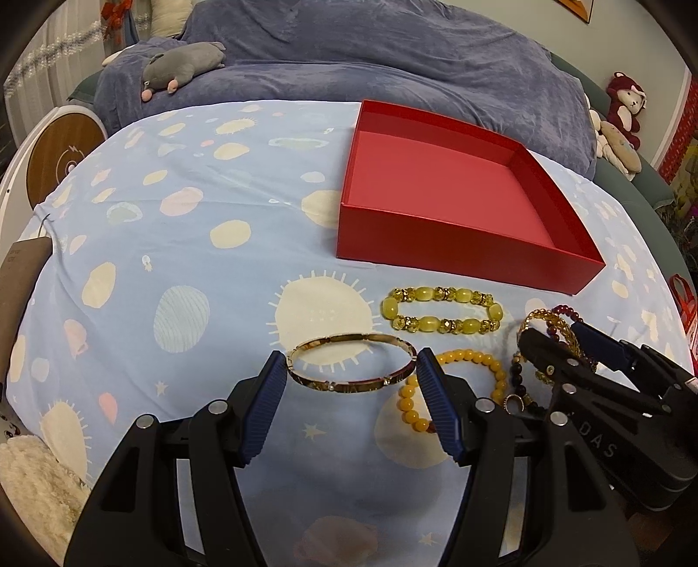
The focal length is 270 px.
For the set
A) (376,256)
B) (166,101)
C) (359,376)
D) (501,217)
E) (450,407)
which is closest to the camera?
(450,407)

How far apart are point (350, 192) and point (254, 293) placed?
13.1 cm

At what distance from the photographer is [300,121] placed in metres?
0.343

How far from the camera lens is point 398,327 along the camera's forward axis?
164 millimetres

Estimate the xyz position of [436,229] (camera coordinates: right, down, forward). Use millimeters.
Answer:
(55, -34, 160)

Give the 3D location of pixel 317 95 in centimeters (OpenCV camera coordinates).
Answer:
(-10.2, -60.6, 70.9)

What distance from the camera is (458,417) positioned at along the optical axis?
0.071 metres

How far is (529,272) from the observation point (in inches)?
7.15

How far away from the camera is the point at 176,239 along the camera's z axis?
189 mm

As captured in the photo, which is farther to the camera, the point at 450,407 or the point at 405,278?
the point at 405,278

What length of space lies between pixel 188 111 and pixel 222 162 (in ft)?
0.978

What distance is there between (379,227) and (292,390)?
0.110m

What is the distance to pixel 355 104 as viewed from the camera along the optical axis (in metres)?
0.410

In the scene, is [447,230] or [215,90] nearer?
[447,230]

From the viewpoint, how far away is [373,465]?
11.6 cm

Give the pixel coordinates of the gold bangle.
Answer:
(351, 369)

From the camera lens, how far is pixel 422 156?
0.303 m

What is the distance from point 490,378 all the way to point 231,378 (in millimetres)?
159
